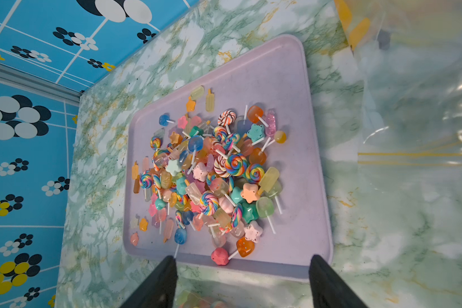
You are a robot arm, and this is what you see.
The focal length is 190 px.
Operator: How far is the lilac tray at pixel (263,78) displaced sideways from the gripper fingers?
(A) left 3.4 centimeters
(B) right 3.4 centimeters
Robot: B
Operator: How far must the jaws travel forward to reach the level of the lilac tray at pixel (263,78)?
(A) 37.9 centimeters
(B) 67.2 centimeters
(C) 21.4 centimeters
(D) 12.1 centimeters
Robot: C
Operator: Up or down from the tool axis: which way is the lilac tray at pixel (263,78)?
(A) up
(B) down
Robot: A
